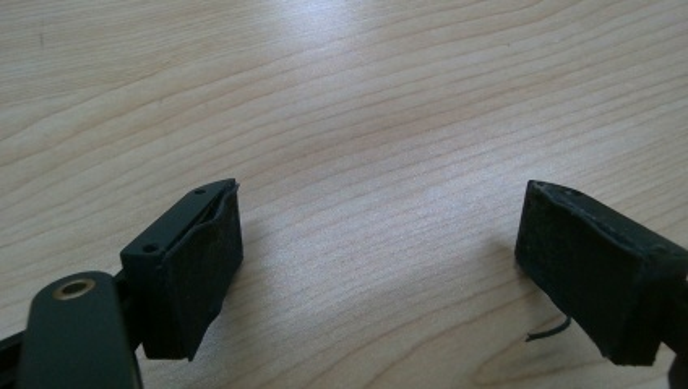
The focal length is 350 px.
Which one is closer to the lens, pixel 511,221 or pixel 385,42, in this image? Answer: pixel 511,221
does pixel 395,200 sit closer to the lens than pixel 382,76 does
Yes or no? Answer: yes
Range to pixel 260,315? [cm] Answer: 9.8
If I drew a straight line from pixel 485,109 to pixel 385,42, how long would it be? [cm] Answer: 4.8
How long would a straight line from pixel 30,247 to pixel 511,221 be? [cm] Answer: 14.8
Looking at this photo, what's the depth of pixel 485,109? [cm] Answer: 12.7
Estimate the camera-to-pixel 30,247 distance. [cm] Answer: 10.7
